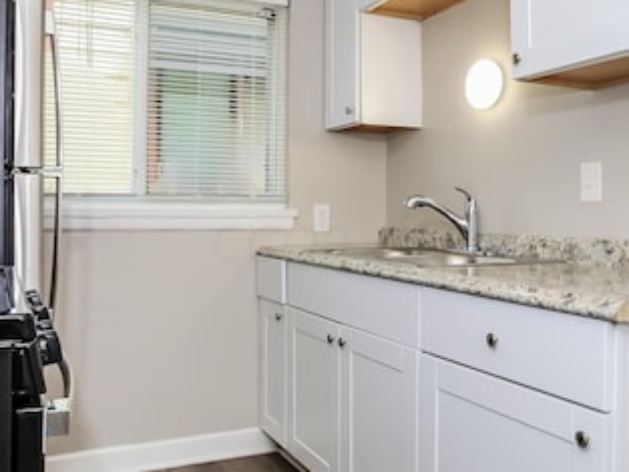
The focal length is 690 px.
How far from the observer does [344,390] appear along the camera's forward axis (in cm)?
217

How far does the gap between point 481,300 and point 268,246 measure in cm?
152

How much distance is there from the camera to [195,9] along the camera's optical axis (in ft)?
9.43

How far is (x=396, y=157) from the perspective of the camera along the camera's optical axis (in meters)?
3.09

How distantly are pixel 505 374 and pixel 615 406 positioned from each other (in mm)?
289

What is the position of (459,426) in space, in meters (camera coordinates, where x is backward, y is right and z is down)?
(-1.61, 0.34, 0.45)

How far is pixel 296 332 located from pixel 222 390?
55cm

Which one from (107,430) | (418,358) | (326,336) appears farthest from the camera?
(107,430)

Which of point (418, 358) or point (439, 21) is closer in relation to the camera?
point (418, 358)

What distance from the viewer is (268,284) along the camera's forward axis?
2800 millimetres

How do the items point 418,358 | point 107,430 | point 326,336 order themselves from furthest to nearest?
1. point 107,430
2. point 326,336
3. point 418,358

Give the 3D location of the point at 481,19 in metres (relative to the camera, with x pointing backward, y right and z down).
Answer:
(-2.49, 0.60, -0.78)

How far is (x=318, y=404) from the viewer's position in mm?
2363

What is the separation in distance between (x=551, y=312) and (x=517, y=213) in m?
1.06

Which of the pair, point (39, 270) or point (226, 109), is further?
point (226, 109)

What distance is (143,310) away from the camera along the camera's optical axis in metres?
2.77

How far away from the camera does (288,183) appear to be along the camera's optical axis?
3.00 meters

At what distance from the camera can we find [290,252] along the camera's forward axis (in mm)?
2645

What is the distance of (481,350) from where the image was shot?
153 cm

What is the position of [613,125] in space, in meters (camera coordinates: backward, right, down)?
(-1.96, 0.86, -0.32)

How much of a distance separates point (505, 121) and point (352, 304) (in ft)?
2.86

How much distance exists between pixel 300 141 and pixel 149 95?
0.65 m

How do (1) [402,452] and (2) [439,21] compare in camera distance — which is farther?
(2) [439,21]
